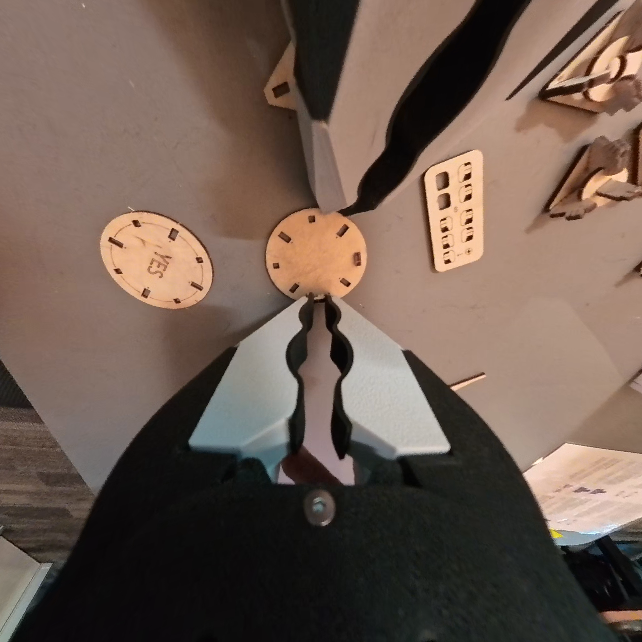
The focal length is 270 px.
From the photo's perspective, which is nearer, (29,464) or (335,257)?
(335,257)

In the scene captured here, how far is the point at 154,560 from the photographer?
0.043 metres

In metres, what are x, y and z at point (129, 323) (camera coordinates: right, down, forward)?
(-0.115, 0.002, 0.162)

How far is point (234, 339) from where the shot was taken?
0.565 feet

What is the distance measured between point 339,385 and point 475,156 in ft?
0.377

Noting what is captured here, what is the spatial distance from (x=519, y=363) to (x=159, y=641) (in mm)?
233

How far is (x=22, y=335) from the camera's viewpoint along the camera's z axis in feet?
0.534

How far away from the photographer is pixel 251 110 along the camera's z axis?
106 millimetres

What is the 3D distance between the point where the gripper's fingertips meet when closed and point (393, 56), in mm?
108

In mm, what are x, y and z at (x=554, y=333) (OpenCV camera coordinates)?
(158, 8, 182)

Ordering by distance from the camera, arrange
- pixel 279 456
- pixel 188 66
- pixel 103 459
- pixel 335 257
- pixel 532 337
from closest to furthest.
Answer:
pixel 279 456 → pixel 188 66 → pixel 335 257 → pixel 532 337 → pixel 103 459

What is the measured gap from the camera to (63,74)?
0.097 m

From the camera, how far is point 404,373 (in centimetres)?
8.5

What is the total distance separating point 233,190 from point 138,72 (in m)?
0.048

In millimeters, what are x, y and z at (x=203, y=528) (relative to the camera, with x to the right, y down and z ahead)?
(-21, 36, 47)

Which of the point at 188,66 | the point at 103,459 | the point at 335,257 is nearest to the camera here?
the point at 188,66

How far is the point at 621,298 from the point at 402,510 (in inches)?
8.40

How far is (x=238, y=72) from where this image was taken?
0.326 feet

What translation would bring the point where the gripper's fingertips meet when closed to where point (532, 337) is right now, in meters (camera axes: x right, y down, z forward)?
(0.144, 0.026, 0.031)

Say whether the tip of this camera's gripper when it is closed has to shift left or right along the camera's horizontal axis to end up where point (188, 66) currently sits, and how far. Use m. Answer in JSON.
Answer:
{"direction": "left", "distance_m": 0.048}

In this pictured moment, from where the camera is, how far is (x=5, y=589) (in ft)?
7.176

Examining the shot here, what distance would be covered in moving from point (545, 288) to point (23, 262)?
287 mm

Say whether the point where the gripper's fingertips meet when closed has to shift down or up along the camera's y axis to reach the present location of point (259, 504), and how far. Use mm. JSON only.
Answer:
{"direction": "down", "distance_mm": 49}

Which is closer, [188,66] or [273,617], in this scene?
[273,617]

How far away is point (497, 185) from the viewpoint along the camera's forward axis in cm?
12.7

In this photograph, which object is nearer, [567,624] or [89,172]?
[567,624]

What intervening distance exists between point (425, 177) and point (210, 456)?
0.133 m
